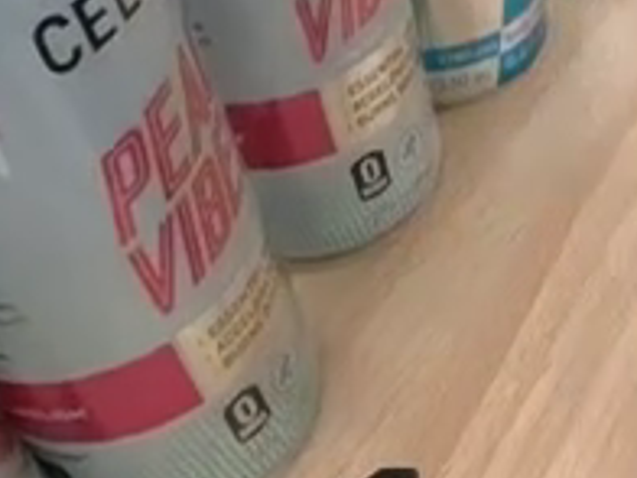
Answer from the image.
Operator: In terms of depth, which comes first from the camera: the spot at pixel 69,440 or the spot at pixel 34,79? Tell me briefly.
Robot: That's the spot at pixel 34,79.
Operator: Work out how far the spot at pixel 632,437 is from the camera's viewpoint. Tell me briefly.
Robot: It's 7.3 inches away.
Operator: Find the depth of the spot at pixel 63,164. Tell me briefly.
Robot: Roughly 5.5 inches from the viewpoint.
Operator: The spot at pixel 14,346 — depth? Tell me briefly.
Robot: Close to 6.1 inches.
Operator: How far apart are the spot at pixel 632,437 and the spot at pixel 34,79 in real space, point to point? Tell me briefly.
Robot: That's roughly 4.7 inches.
